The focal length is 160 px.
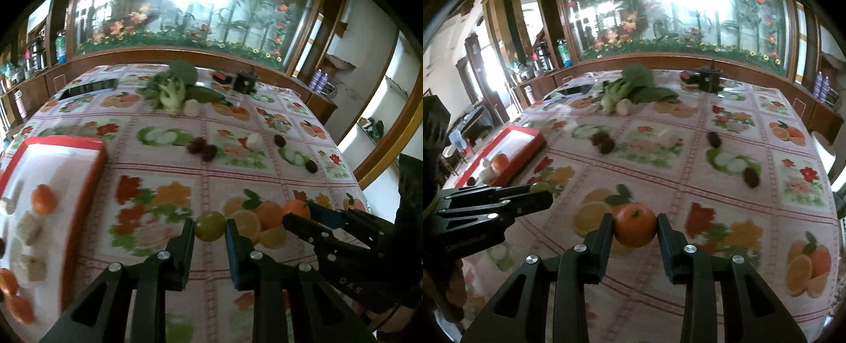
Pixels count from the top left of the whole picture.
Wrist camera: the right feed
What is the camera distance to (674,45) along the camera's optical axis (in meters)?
0.860

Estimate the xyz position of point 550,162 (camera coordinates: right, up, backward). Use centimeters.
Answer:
(-13.7, 2.2, -24.1)

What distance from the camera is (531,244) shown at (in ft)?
0.501

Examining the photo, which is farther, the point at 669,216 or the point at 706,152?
the point at 706,152

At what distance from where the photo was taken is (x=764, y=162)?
0.582 ft

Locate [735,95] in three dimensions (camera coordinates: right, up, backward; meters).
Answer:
(0.256, 0.203, -0.314)

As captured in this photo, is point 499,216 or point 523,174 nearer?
point 499,216

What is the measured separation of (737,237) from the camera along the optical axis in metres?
0.129

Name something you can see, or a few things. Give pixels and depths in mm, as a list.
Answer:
- big table (754, 211): 140 mm
- black pot (710, 79): 311 mm

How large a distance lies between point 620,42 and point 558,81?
680 millimetres

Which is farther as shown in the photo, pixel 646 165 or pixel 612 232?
pixel 646 165

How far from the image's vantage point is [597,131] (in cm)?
27.3

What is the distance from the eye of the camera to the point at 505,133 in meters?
0.331

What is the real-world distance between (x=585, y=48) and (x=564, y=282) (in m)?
1.628

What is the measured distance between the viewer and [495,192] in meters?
0.116

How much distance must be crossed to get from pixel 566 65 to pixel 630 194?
1.584 meters

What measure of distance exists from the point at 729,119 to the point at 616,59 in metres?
1.160

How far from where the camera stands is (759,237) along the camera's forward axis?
120 mm
